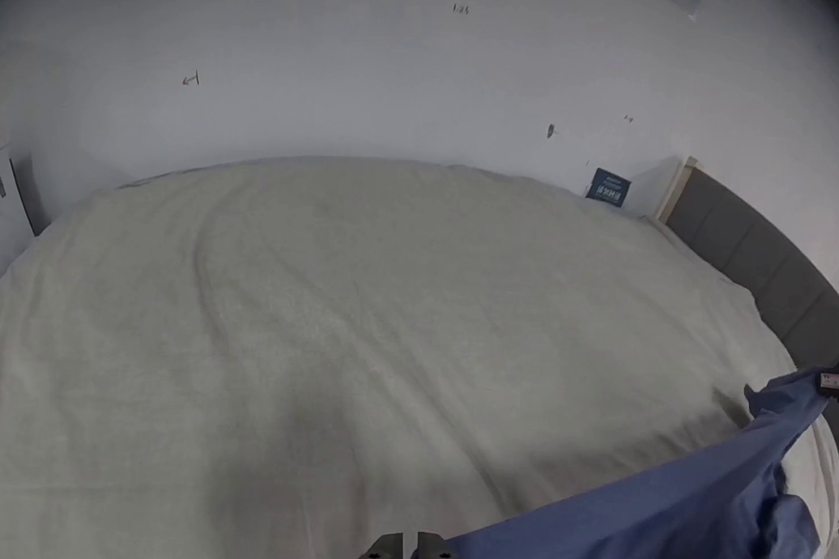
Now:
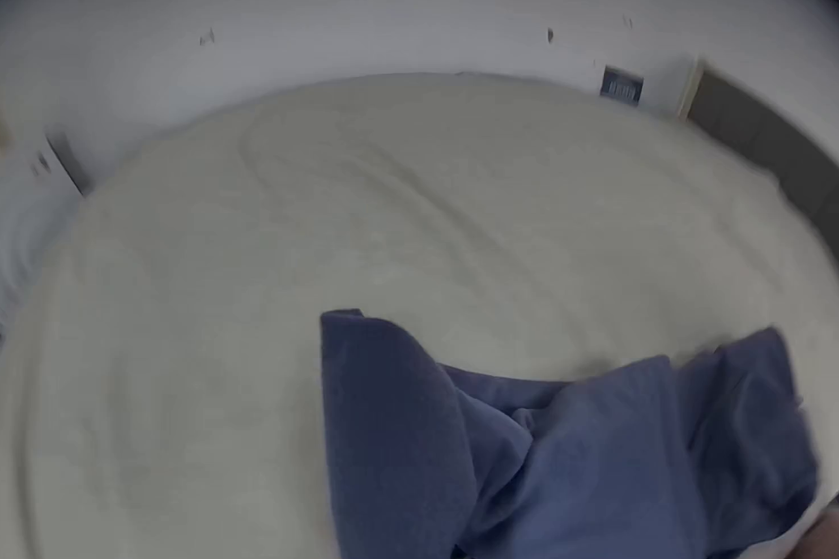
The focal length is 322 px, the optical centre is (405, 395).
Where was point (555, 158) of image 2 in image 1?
[579, 307]
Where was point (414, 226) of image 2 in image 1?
[458, 431]
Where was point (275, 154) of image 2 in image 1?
[264, 253]
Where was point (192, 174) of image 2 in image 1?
[157, 250]
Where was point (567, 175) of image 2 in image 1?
[594, 336]
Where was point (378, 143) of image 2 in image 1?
[395, 265]
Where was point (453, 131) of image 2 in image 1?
[475, 258]
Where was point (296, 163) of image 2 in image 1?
[293, 279]
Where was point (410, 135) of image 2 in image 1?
[429, 257]
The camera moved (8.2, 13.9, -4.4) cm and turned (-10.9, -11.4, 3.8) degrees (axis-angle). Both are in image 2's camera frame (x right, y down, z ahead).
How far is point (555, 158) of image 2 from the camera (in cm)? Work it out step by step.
Same point in image 1: (579, 307)
Lens distortion: too large to triangulate
Estimated depth ≈ 35.4 cm
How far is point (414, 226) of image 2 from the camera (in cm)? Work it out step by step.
Same point in image 1: (458, 431)
Lens distortion: too large to triangulate
Estimated depth ≈ 28.1 cm
